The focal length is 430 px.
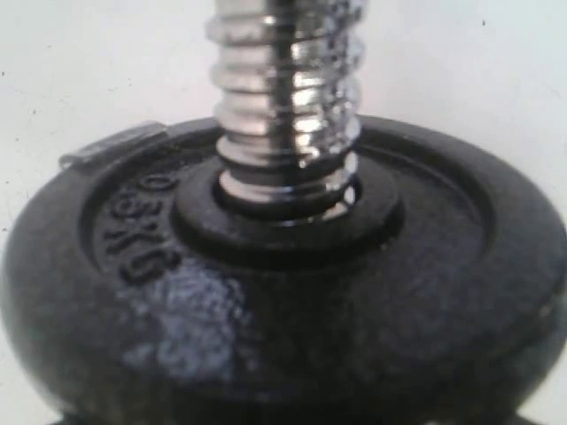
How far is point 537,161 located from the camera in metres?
0.200

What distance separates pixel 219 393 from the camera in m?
0.064

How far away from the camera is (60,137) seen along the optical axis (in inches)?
7.27

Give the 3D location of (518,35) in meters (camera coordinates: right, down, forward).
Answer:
(0.106, -0.070, 0.197)

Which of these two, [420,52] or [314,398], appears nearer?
[314,398]

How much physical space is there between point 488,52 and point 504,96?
0.068 ft

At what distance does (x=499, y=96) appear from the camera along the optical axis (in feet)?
0.647

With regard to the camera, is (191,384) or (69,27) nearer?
(191,384)

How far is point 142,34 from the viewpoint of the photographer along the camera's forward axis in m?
0.188

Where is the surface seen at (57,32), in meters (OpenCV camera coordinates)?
(-0.093, -0.066, 0.181)

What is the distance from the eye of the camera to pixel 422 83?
0.194m

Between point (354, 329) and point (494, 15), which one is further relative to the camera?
point (494, 15)

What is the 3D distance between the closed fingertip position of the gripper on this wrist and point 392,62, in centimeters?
12.4

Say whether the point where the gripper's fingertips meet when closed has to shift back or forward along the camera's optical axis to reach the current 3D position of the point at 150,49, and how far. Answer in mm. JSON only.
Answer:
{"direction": "forward", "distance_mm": 69}

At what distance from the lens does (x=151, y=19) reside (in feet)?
0.615

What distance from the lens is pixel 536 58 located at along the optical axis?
0.650 ft

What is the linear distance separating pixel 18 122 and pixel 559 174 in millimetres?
237

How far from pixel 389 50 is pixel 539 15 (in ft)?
0.230

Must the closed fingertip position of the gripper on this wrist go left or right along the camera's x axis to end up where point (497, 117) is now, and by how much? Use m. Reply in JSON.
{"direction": "right", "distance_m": 0.095}

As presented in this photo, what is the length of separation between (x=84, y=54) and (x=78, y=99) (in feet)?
0.063

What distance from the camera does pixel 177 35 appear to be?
0.615 feet

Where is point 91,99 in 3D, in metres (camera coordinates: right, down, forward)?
(-0.081, -0.040, 0.186)

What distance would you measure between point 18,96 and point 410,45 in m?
0.167

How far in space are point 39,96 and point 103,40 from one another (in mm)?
35

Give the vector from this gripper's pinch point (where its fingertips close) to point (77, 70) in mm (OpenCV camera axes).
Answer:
(-88, -84, 66)
